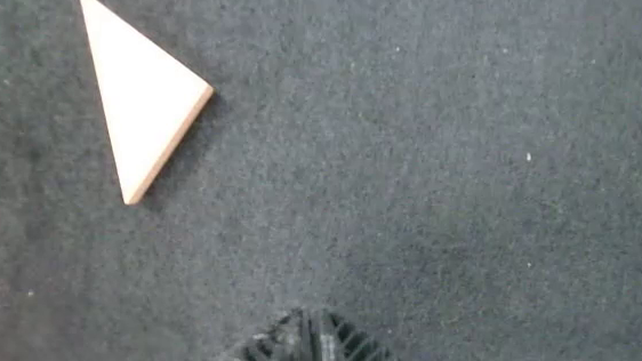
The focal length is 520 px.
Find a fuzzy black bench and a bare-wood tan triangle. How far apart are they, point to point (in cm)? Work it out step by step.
Fuzzy black bench: pixel (506, 158), depth: about 13.2 cm
Bare-wood tan triangle: pixel (138, 89), depth: about 12.0 cm
Offset in the image plane: about 8.9 cm
Depth offset = 13.2 - 12.0 = 1.2 cm
Total distance = sqrt(offset in the image plane^2 + depth offset^2) = sqrt(8.9^2 + 1.2^2) = 9.0 cm
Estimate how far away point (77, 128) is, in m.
0.128
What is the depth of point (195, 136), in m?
0.129
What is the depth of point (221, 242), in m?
0.133
